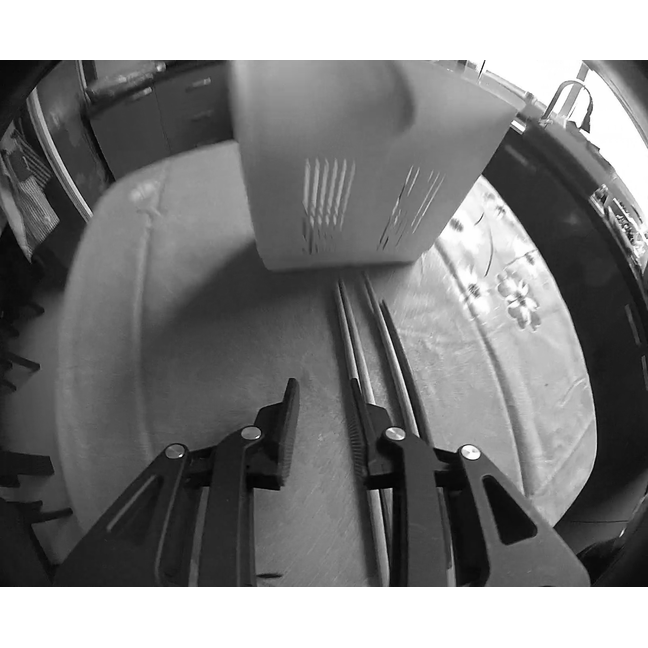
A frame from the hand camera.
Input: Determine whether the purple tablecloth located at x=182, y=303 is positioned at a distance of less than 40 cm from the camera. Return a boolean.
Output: True
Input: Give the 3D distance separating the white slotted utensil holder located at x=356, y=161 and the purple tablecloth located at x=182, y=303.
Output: About 15.3 cm, straight-line.
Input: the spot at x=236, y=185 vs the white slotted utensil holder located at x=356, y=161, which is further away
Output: The more distant is the spot at x=236, y=185.
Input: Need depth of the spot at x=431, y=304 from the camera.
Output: The spot at x=431, y=304 sits about 18.6 cm away.
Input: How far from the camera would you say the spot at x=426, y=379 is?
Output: The spot at x=426, y=379 sits about 16.2 cm away.
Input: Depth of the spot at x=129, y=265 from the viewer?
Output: Looks like 17.6 cm.
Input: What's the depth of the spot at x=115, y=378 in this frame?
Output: 13.9 cm.
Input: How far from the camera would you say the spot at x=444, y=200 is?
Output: It's roughly 12.7 cm from the lens.
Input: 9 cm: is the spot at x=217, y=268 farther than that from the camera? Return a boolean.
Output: True
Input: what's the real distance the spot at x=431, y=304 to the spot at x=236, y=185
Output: I get 22.3 cm.
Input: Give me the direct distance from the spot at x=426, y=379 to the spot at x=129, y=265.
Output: I get 27.0 cm.
